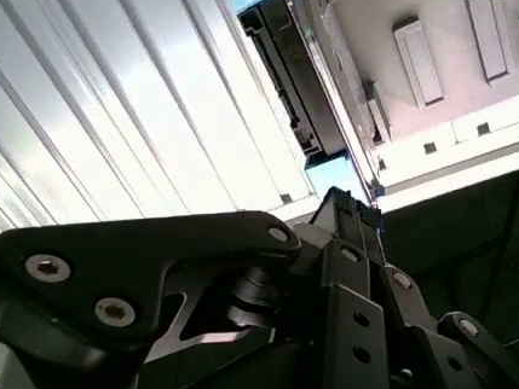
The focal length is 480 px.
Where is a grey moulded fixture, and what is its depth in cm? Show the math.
Pixel: (408, 33)
Edge pixels: (405, 19), (432, 104)
Apparent span = √((432 − 405)² + (104 − 19)²) = 89 px
Physical span ≈ 5.7 cm
Distance = focal length × physical span / apparent span = 480 × 5.7 / 89 = 30.7 cm
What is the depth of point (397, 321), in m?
0.110
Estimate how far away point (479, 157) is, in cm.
35.9
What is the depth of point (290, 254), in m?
0.111
